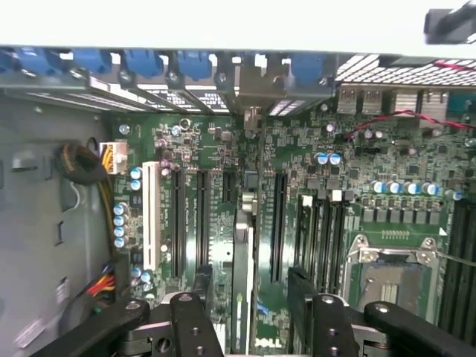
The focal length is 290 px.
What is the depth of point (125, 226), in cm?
24.2
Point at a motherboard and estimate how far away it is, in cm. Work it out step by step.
Position in the image: (354, 208)
Endpoints: (115, 235), (450, 224)
Apparent size = sqrt((450 - 115)^2 + (235 - 224)^2) = 335 px
Real size: about 27.2 cm
Distance = focal length * real size / apparent size = 290 * 27.2 / 335 = 23.5 cm
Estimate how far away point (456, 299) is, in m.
0.241
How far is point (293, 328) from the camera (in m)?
0.251
